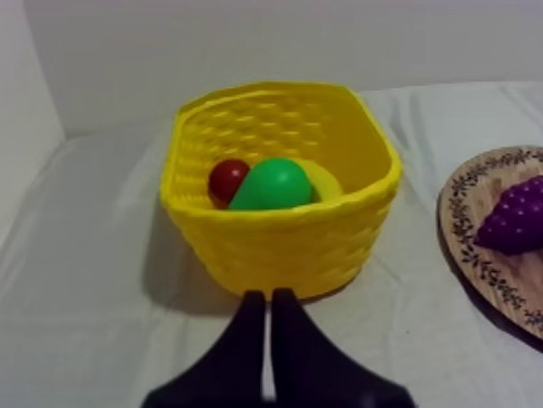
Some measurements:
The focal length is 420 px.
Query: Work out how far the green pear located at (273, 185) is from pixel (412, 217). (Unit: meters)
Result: 0.15
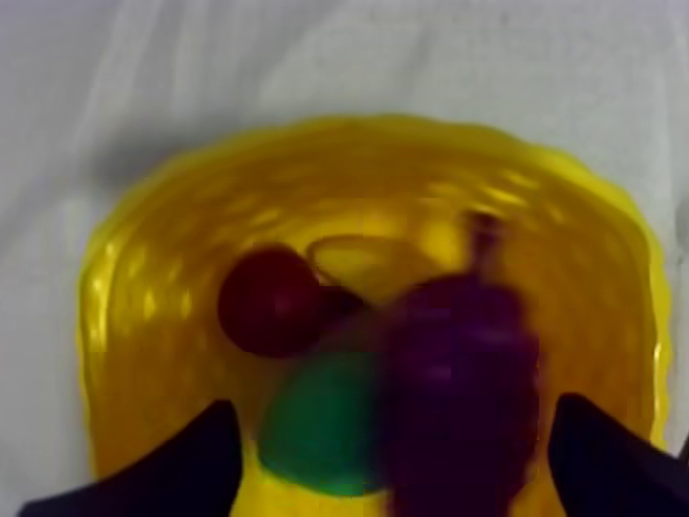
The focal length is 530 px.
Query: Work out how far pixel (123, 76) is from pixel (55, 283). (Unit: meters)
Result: 0.14
